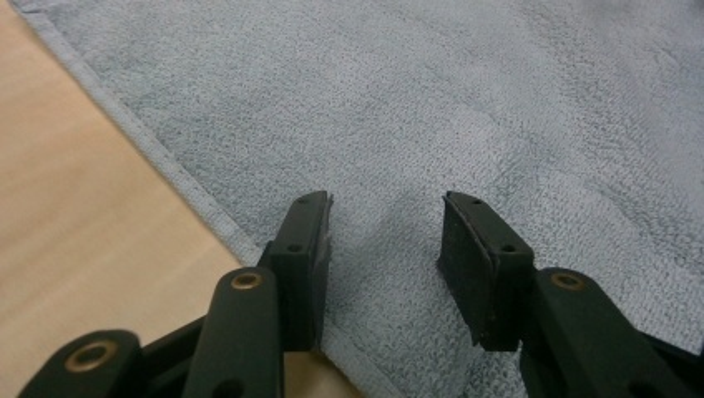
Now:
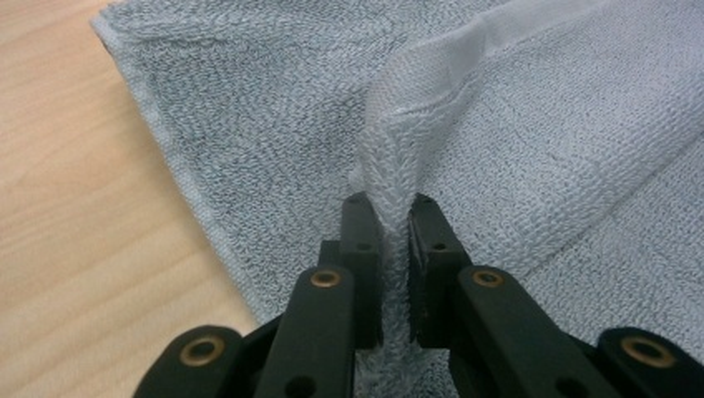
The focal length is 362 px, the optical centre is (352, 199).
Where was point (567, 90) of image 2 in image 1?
out of view
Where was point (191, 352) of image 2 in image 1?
on the gripper
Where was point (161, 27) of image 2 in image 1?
out of view
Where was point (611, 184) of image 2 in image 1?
out of view
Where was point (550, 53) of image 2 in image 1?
out of view
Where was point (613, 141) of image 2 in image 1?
out of view
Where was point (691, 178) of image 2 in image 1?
out of view
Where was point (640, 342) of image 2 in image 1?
on the gripper
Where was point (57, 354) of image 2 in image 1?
out of view
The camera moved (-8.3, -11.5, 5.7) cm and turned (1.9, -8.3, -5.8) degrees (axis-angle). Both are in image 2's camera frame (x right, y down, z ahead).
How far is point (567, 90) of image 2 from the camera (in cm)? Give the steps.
In image 1: out of view, so can't triangulate
Depth by eye ≈ 16.1 cm
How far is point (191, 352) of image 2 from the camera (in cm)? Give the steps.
In image 1: it moves with the camera, so can't triangulate
Depth by eye ≈ 5.6 cm
